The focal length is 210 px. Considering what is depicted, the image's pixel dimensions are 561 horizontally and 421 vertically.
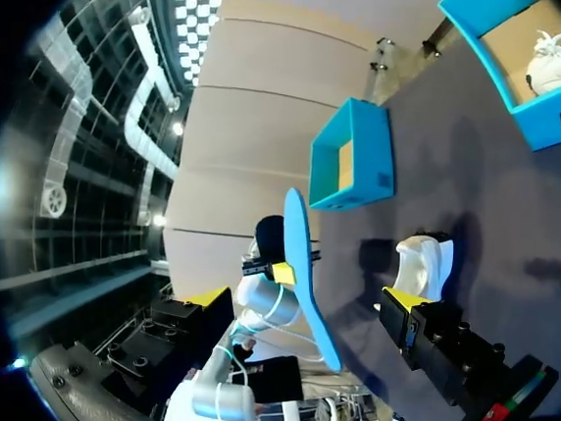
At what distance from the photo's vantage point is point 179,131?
5300 millimetres

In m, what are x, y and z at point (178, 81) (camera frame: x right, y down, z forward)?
(-3.148, -3.771, 4.736)

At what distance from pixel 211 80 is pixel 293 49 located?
2.905ft

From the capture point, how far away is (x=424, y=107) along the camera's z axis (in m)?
0.395

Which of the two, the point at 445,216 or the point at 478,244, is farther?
the point at 445,216

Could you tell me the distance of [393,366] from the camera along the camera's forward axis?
1.256 ft

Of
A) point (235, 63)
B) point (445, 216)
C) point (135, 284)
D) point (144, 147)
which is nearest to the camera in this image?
point (445, 216)

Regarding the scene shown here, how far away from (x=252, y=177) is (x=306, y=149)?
1.992 ft

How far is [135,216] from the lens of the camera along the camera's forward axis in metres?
4.911

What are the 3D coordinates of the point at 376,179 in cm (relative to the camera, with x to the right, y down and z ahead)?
(25.6, -8.7, 51.2)

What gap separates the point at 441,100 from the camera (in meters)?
0.331

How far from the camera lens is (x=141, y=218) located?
5.023 meters

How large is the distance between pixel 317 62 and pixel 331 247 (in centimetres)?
191.1

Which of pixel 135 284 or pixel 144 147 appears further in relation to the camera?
pixel 135 284

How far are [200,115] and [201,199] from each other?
83.9 cm

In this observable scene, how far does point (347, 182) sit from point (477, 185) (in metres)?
0.566

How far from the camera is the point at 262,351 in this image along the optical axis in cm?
167.0

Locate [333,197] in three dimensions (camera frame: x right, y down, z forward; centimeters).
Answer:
(16.5, -4.0, 62.7)

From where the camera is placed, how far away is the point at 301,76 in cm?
179.4

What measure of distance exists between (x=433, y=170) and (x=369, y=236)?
31.7 cm

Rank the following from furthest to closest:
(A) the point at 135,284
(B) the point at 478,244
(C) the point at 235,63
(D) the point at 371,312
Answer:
(A) the point at 135,284
(C) the point at 235,63
(D) the point at 371,312
(B) the point at 478,244

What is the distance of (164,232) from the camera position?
1.632 meters

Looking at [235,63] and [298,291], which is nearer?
[298,291]
